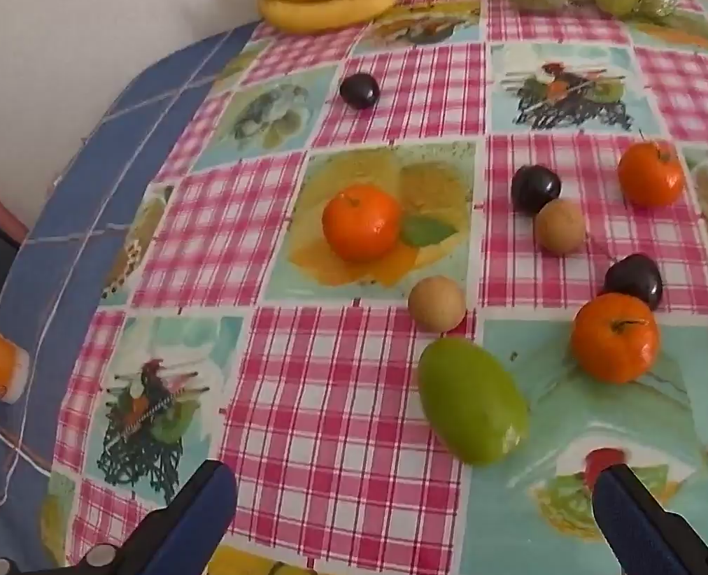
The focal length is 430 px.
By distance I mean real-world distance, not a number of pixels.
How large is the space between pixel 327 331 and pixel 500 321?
86mm

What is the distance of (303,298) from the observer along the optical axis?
235mm

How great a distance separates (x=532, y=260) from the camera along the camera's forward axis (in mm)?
199

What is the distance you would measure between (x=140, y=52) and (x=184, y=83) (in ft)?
0.77

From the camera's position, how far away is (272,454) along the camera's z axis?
0.19 metres

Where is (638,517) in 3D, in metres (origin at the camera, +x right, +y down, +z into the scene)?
(0.059, 0.047, 0.066)

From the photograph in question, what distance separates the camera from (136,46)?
0.58 meters

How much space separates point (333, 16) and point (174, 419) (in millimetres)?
409

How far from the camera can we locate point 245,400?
21.4 cm

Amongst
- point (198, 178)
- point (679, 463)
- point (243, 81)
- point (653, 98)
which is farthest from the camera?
point (243, 81)

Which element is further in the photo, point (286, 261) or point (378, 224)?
point (286, 261)

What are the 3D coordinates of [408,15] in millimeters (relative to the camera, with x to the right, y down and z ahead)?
(46, -289, 385)

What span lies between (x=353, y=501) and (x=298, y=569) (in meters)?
0.04

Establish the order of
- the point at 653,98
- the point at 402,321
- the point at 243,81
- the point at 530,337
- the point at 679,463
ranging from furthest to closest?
the point at 243,81 → the point at 653,98 → the point at 402,321 → the point at 530,337 → the point at 679,463

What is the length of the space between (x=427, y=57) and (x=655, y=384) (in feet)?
0.98

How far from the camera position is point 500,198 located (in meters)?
0.23

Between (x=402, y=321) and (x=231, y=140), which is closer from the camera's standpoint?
(x=402, y=321)

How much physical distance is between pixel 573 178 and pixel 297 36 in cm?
37.4

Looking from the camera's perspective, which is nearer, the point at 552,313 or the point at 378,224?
the point at 552,313

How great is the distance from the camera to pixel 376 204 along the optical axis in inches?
8.31

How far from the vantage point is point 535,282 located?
192 millimetres

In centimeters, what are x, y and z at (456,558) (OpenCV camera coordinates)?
(3.8, 10.7, 14.2)

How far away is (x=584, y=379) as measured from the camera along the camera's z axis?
16.1 cm
